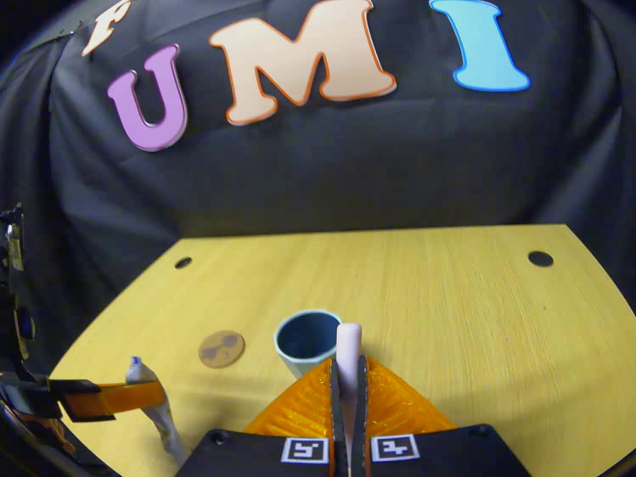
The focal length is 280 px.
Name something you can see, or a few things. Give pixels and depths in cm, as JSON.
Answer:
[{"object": "cup", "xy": [306, 341], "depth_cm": 31.7}, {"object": "pale pink toothbrush", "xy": [348, 345], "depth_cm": 13.3}, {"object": "tube", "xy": [155, 411], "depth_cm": 17.2}, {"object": "coaster", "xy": [221, 349], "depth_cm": 38.8}, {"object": "black cloth wall", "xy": [329, 165], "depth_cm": 57.0}]

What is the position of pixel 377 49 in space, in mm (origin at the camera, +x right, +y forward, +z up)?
(103, 409, 431)

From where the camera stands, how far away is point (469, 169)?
1.599ft

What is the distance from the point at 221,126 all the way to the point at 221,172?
0.13 meters

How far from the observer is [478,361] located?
26.4 cm

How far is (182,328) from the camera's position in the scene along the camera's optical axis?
447 mm

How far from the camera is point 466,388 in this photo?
23.7 cm

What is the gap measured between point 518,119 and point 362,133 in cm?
33.6

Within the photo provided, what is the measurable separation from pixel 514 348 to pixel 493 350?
0.03 meters

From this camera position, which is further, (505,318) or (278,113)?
(278,113)

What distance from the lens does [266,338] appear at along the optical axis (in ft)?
1.31

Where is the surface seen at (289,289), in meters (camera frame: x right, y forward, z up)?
(-0.054, 0.501, -0.108)

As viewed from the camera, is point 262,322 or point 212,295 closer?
point 262,322

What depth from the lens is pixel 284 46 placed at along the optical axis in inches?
16.99

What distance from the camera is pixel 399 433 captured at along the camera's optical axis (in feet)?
0.21

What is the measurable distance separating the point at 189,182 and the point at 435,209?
2.046ft

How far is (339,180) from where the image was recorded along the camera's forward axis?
1.918 ft

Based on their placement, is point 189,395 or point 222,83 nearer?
point 189,395
